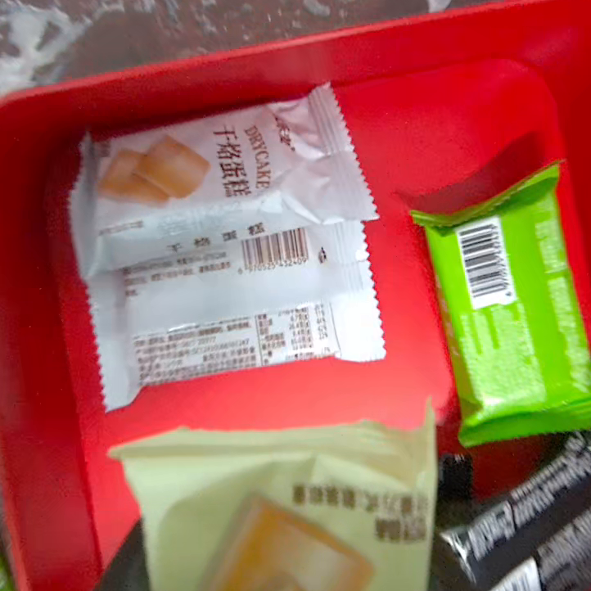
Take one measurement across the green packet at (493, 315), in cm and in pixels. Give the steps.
Physical size ~ 4.4 cm
Edges: (446, 328), (577, 295)
Apparent size = sqrt((577 - 446)**2 + (328 - 295)**2) = 135 px
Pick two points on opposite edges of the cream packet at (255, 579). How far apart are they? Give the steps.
Physical size ~ 3.9 cm
Edges: (150, 589), (430, 563)
Apparent size = sqrt((430 - 150)**2 + (589 - 563)**2) = 281 px
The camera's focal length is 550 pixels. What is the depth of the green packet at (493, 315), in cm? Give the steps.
Distance = focal length * physical size / apparent size = 550 * 4.4 / 135 = 17.9 cm
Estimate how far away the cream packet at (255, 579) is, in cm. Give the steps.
Distance = focal length * physical size / apparent size = 550 * 3.9 / 281 = 7.6 cm
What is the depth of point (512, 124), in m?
0.198
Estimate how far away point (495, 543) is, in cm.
16.7
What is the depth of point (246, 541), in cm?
7.7
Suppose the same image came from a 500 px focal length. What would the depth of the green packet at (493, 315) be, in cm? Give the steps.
Distance = focal length * physical size / apparent size = 500 * 4.4 / 135 = 16.3 cm
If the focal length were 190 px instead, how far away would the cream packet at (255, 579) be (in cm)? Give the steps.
Distance = focal length * physical size / apparent size = 190 * 3.9 / 281 = 2.6 cm
